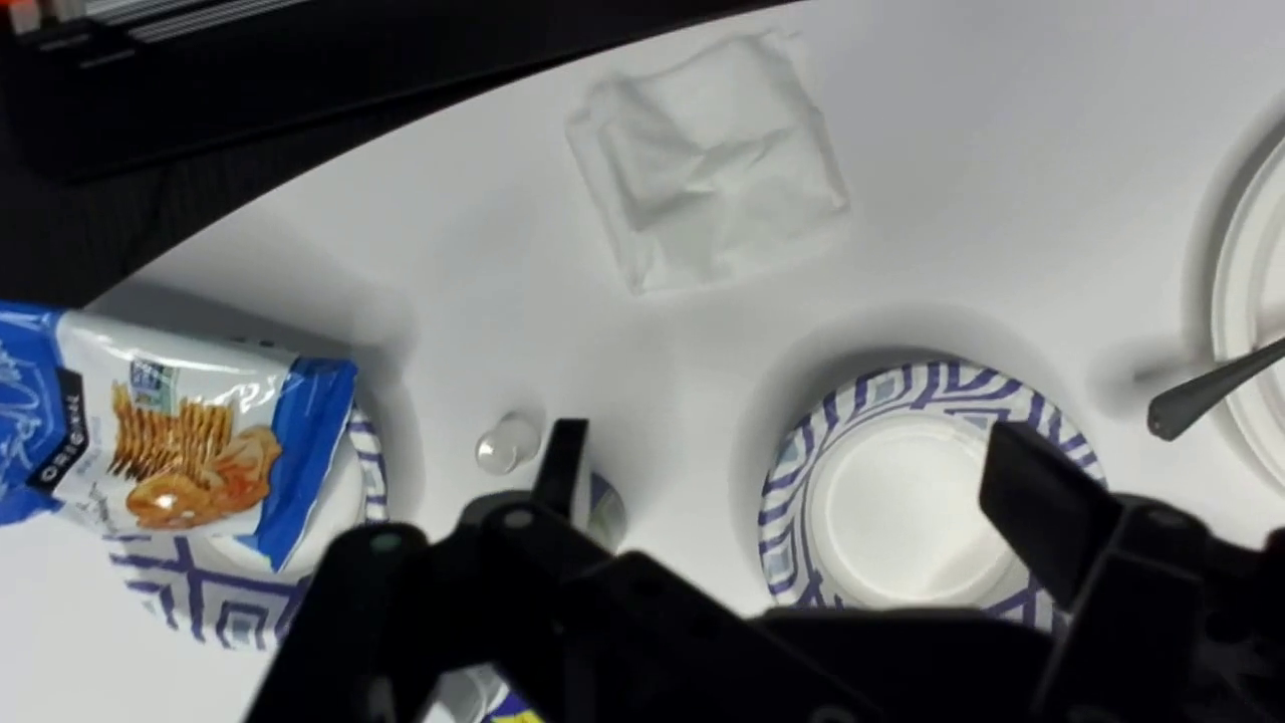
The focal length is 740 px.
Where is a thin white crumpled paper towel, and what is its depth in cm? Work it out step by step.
Pixel: (707, 171)
Endpoints: (594, 203), (824, 126)
Size in pixels = √((824 − 594)² + (203 − 126)²) = 243 px
Real size ≈ 11.6 cm
Depth = focal length × real size ÷ size in pixels = 740 × 11.6 ÷ 243 = 35.3 cm
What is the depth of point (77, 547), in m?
0.41
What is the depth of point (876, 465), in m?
0.36
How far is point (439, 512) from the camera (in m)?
0.39
